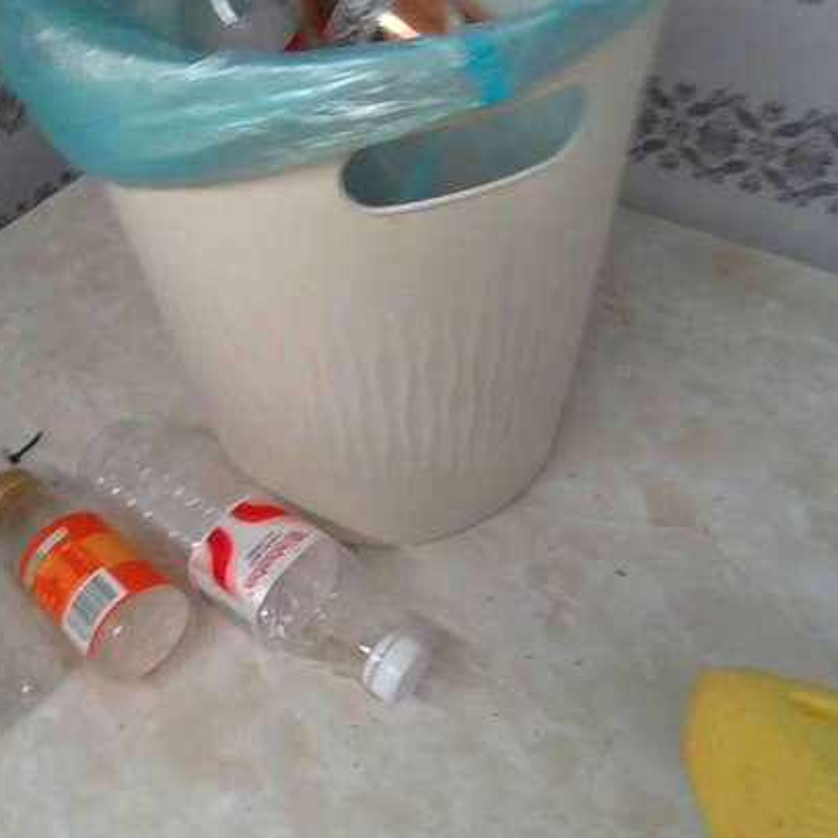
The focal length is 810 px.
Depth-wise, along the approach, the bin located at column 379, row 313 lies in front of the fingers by 8.7 inches.
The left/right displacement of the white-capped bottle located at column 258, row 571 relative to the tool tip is 1.1 inches to the left.
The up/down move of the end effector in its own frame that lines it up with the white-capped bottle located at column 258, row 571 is 6.8 inches down.
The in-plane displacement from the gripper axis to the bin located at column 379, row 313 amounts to 0.9 inches to the right and 1.2 inches down.
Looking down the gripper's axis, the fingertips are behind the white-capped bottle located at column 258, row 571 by 9.9 inches.
